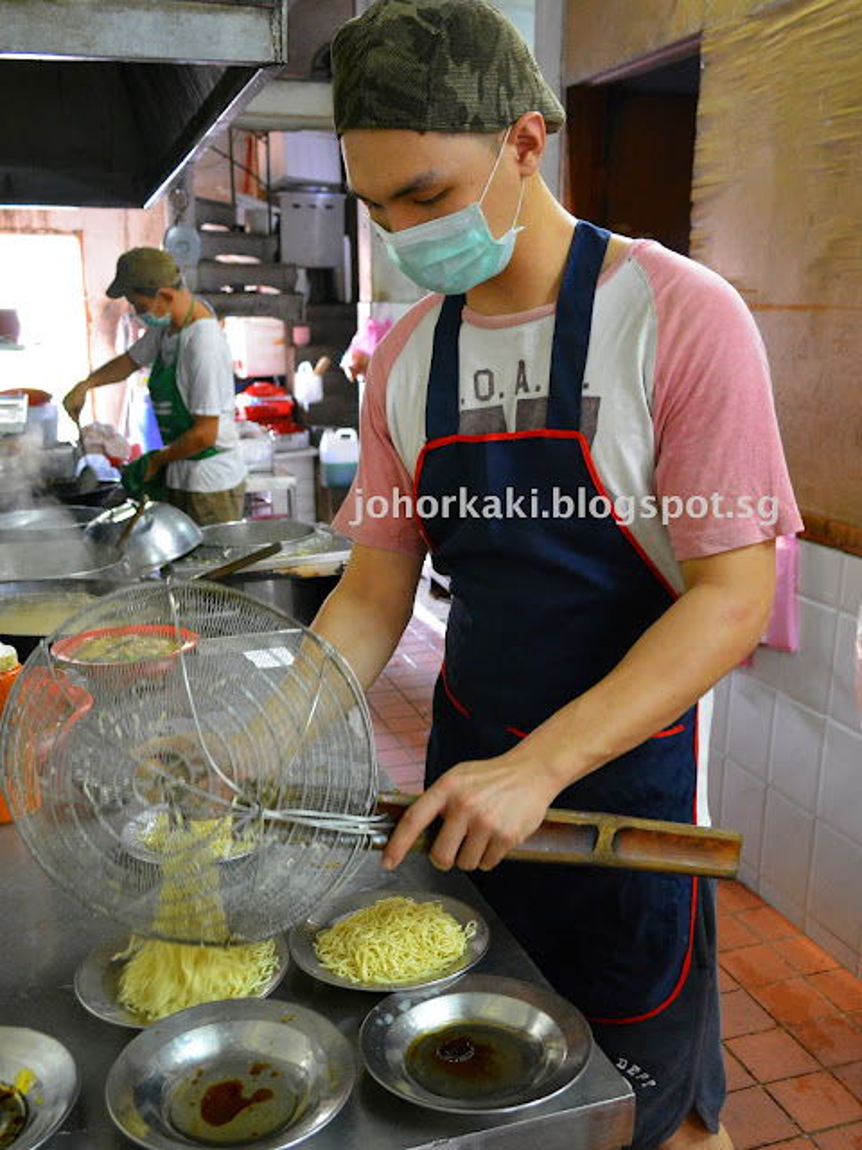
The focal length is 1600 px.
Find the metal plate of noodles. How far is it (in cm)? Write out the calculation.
Position in the image: (108, 981)
Edges: (76, 987), (286, 967)
Apparent size = sqrt((286 - 76)^2 + (987 - 967)^2) = 211 px
True size: about 19.9 cm
Distance = focal length * true size / apparent size = 1600 * 19.9 / 211 = 150.9 cm
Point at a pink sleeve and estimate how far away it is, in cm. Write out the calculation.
Position in the image: (713, 414)
Edges: (685, 259), (735, 547)
Apparent size = sqrt((735 - 685)^2 + (547 - 259)^2) = 292 px
True size: about 28.8 cm
Distance = focal length * true size / apparent size = 1600 * 28.8 / 292 = 157.8 cm
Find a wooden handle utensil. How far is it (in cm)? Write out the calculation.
Position in the image: (607, 841)
Edges: (378, 813), (737, 856)
Apparent size = sqrt((737 - 378)^2 + (856 - 813)^2) = 362 px
True size: about 32.4 cm
Distance = focal length * true size / apparent size = 1600 * 32.4 / 362 = 143.2 cm
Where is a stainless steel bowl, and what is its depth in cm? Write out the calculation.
Position in the image: (476, 1044)
Edges: (361, 1048), (591, 1043)
Apparent size = sqrt((591 - 361)^2 + (1048 - 1043)^2) = 230 px
True size: about 20.5 cm
Distance = focal length * true size / apparent size = 1600 * 20.5 / 230 = 142.6 cm
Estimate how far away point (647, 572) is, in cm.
169.5
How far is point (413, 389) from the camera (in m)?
1.791
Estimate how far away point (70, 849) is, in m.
1.472
